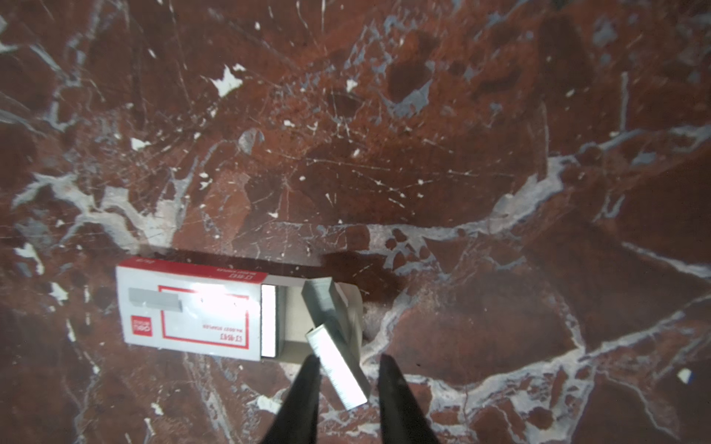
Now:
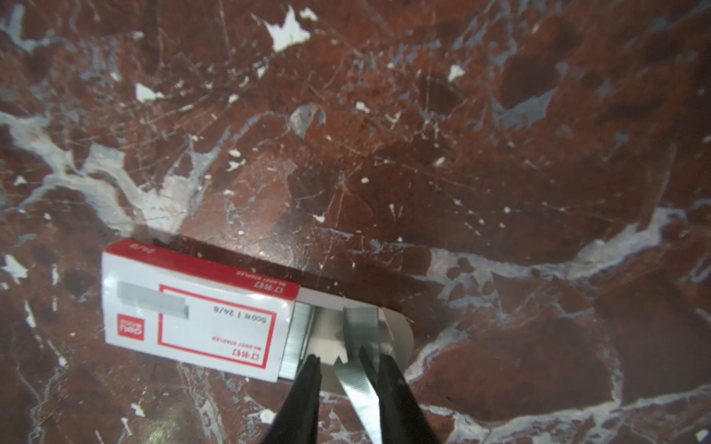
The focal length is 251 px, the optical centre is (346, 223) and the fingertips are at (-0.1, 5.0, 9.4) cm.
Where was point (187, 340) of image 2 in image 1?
[184, 331]
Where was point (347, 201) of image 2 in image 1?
[292, 197]
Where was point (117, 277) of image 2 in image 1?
[127, 285]
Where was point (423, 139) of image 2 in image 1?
[339, 138]
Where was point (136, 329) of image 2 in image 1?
[145, 327]
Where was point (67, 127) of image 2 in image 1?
[89, 178]
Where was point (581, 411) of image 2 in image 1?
[549, 363]
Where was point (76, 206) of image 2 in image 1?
[98, 236]
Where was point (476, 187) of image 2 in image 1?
[390, 168]
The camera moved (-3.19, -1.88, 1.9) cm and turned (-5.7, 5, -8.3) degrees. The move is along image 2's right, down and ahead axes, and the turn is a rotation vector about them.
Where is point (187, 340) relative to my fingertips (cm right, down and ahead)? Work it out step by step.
Same point in image 1: (184, 331)
Lens distortion: small
Corrected for the turn = (184, 331) rotated by (5.7, -5, 8.3) degrees = (144, 282)
Shift in y = 282 − 340 = -58 px
Pixels from centre = 282 − 223 = 59 px
Depth = (focal length × move down − pixels from centre × move ahead) ÷ shift = (251 × (-1.88) − 59 × 1.9) ÷ (-58) = (-471.88 − 112.1) ÷ (-58) = -583.98 ÷ (-58) = 10.1 cm
Right of the camera ≈ -6.4 cm
Down from the camera ≈ 4.4 cm
From the fingertips = (right, down, depth) − fingertips = (-6.4, 4.4, 10.1) − (-0.1, 5.0, 9.4) = (-6.3, -0.6, 0.7) cm
Would closing now pinch that exact spot? no
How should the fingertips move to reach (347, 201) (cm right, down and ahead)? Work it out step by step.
Same point in image 1: (292, 197)
Lens distortion: small
Corrected for the turn = (292, 197) rotated by (5.7, -5, 8.3) degrees = (274, 161)
Shift in x = 274 − 347 = -73 px
Pixels from centre = 274 − 346 = -72 px
Depth = (focal length × move right − pixels from centre × move ahead) ÷ shift = (251 × (-3.19) − (-72) × 1.9) ÷ (-73) = (-800.69 − (-136.8)) ÷ (-73) = -663.89 ÷ (-73) = 9.1 cm
Right of the camera = (x − centre x) × depth ÷ focal length = (347 − 346) × 9.1 ÷ 251 = 0.0 cm
Down from the camera = (y − centre y) × depth ÷ focal length = (201 − 223) × 9.1 ÷ 251 = -0.8 cm
From the fingertips = (right, down, depth) − fingertips = (0.0, -0.8, 9.1) − (-0.1, 5.0, 9.4) = (0.1, -5.8, -0.3) cm
Would closing now pinch that exact spot? no
